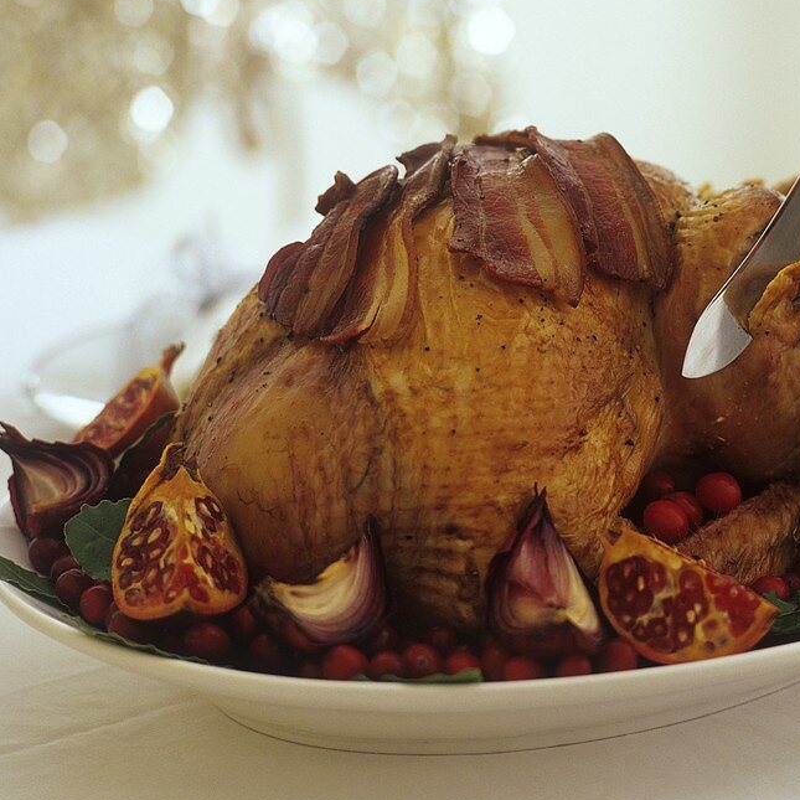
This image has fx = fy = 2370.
I'd like to know the distance between the roast turkey located at 522,368 and the red onion wedge located at 540,593. Give it in inches.
Around 4.0 inches
Quick one: depth of the white oval platter in inches?
Around 36.2 inches
Need depth of the roast turkey from the camera. Give it in inches.
Around 39.5 inches
Find the distance between the point at 225,494 and the point at 326,510. Give it in inches.
Around 1.9 inches
Estimate how far the point at 547,452 lies from the white oval platter located at 532,702 in the physical scene. Give it in inches.
Around 4.6 inches
The point at 225,494 is how far from the camera in inches?
Around 39.8 inches
